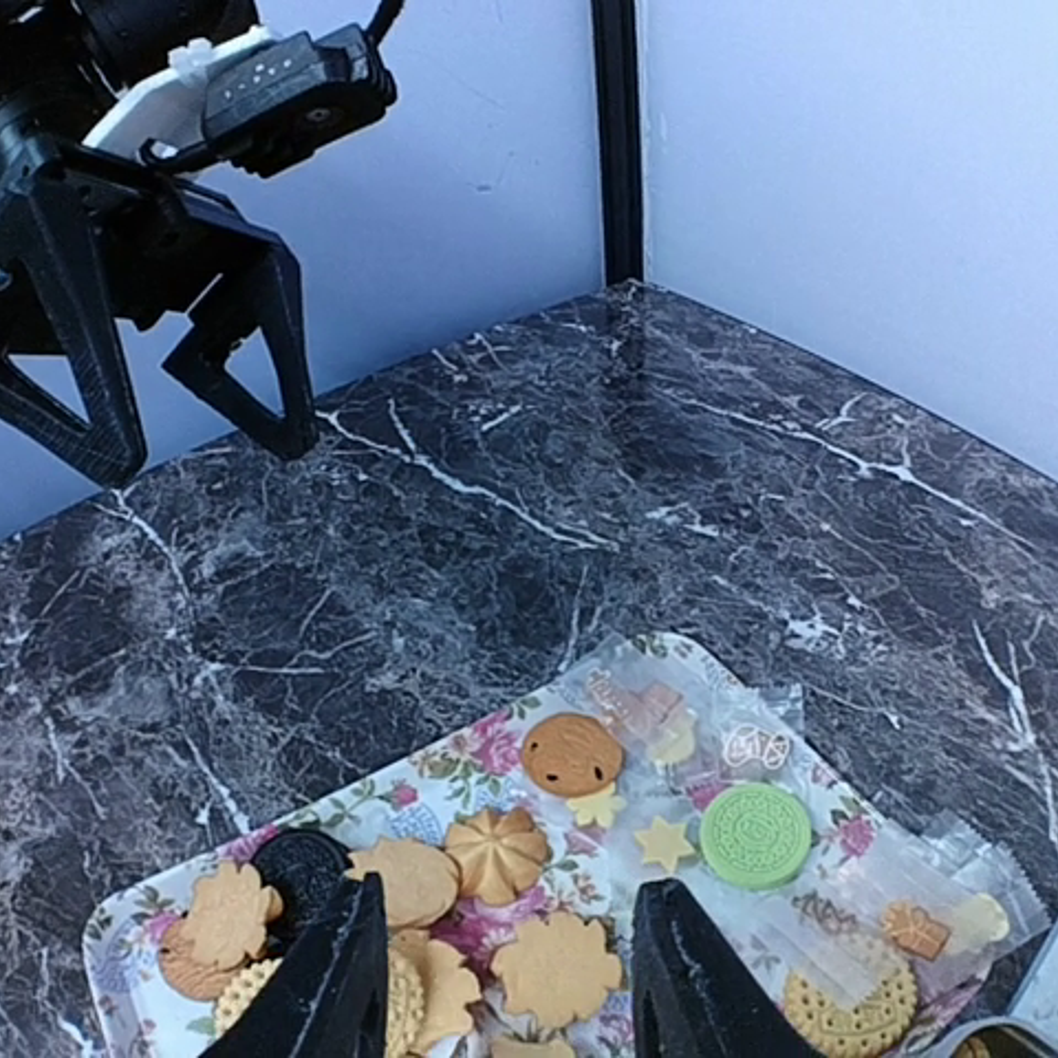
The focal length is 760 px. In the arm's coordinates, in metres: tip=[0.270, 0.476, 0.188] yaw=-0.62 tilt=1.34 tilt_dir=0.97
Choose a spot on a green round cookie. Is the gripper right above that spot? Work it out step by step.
Green round cookie: at (759, 834)
Spot straight below the gripper: below the picture
Error right in the picture ≈ 0.086 m
Error up in the picture ≈ 0.092 m
Picture right, in the arm's axes = (cos(yaw), sin(yaw)) = (cos(-0.62), sin(-0.62)) = (0.814, -0.581)
Picture up, in the arm's axes = (-sin(yaw), cos(yaw)) = (0.581, 0.814)
Move = error right × picture right + error up × picture up = 0.086 × (0.814, -0.581) + 0.092 × (0.581, 0.814) = (0.123, 0.025) m
New position = tip + move = (0.270, 0.476) + (0.123, 0.025) = (0.393, 0.501) m
Distance to move = √(0.123² + 0.025²) = 0.126 m
Lined up (within 0.02 m)? 0.126 ≥ 0.02, so no
